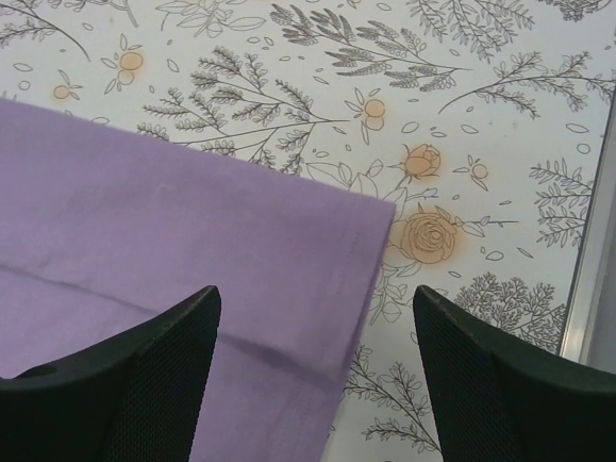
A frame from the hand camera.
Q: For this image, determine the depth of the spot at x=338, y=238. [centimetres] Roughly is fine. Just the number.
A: 20
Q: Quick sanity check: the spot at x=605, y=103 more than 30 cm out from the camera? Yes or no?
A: No
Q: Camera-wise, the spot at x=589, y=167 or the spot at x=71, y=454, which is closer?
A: spot at x=71, y=454
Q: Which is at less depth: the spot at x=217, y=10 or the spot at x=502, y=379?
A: spot at x=502, y=379
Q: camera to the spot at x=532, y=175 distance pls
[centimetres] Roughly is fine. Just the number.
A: 21
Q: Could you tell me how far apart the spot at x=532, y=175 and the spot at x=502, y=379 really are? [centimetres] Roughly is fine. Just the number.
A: 17
